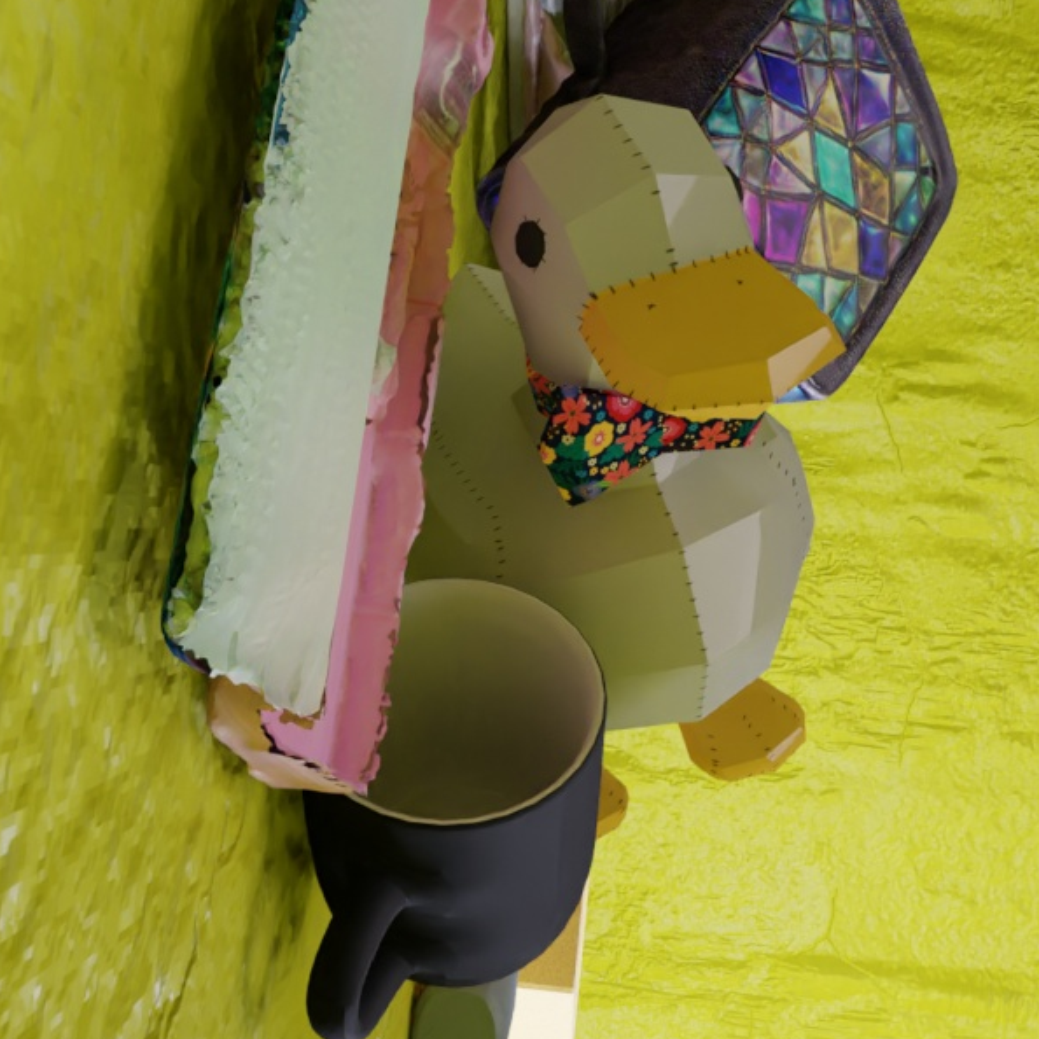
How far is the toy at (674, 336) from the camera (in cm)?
52.5
